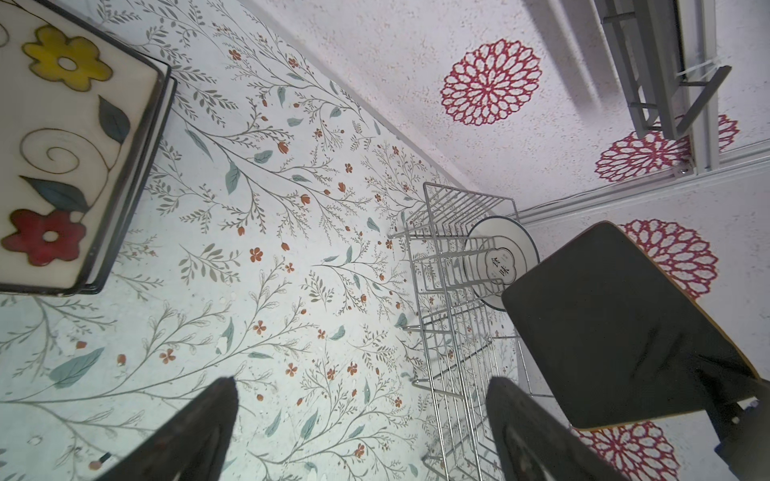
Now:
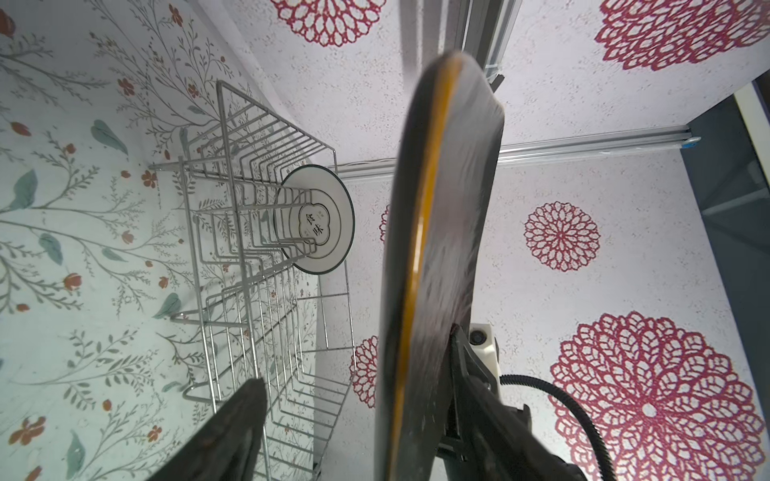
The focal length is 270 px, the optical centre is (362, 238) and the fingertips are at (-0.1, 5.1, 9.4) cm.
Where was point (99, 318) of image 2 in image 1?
[373, 320]
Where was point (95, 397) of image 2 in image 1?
[373, 363]
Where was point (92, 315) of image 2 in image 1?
[370, 317]
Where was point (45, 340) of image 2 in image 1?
[356, 325]
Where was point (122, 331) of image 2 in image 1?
[381, 330]
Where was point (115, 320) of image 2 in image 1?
[378, 322]
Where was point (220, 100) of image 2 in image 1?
[425, 192]
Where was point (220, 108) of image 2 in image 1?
[426, 196]
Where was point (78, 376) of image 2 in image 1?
[366, 349]
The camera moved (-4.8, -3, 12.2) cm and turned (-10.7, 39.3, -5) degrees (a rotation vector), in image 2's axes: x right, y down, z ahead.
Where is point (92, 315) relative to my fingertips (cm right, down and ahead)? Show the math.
Same point in image 1: (370, 317)
Lens distortion: small
Without the rotation = (370, 317) rotated by (10.7, -39.3, 5) degrees = (151, 267)
Shift in x = 151 - 92 = 59 px
Pixels from centre = 151 - 362 = -211 px
Depth = (focal length * move right - pixels from centre * move ahead) / shift = (270 * (-4.8) - (-211) * 12.2) / 59 = (-1296 - (-2574.2)) / 59 = 1278.2 / 59 = 21.7 cm
Right of the camera ~ -21.7 cm
Down from the camera ~ 5.9 cm
From the fingertips = (right, down, depth) - fingertips = (-21.7, 5.9, 21.7) - (-0.1, 5.1, 9.4) = (-21.6, 0.8, 12.3) cm
Between the fingers? no
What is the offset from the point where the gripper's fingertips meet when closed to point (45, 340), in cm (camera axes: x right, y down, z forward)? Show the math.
Same point in image 1: (356, 325)
Lens distortion: small
Without the rotation = (356, 325) rotated by (10.7, -39.3, 5) degrees = (128, 277)
Shift in x = 128 - 45 = 83 px
Pixels from centre = 128 - 362 = -234 px
Depth = (focal length * move right - pixels from centre * move ahead) / shift = (270 * (-4.8) - (-234) * 12.2) / 83 = (-1296 - (-2854.8)) / 83 = 1558.8 / 83 = 18.8 cm
Right of the camera ~ -22.2 cm
Down from the camera ~ 6.6 cm
From the fingertips = (right, down, depth) - fingertips = (-22.2, 6.6, 18.8) - (-0.1, 5.1, 9.4) = (-22.1, 1.5, 9.4) cm
Between the fingers? no
